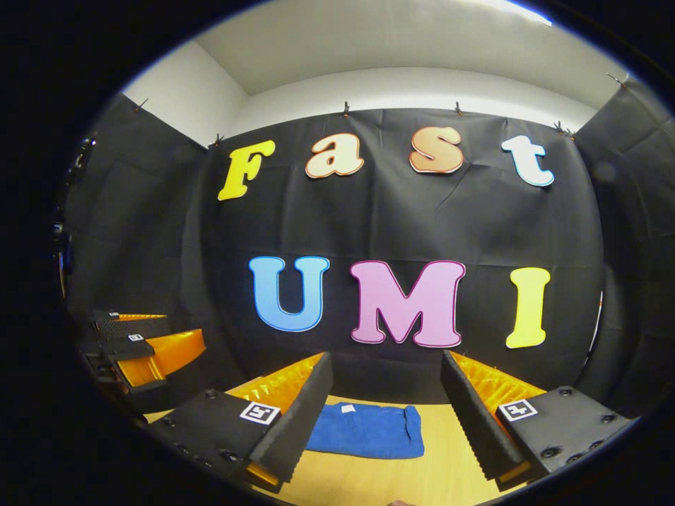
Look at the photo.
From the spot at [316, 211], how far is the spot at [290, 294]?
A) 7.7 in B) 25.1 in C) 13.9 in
C) 13.9 in
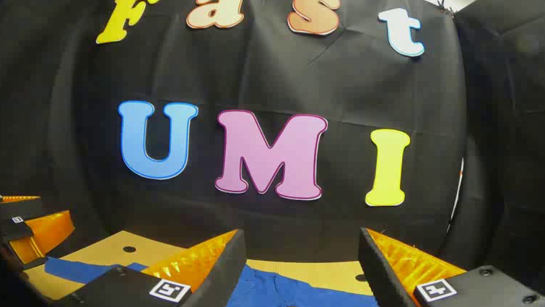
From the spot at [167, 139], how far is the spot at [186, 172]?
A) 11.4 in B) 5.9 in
B) 5.9 in
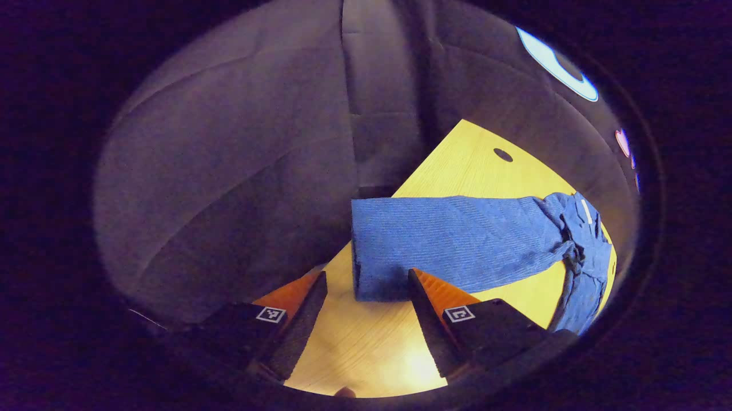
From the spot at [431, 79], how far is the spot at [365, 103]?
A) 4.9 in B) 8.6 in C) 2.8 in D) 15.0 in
B) 8.6 in
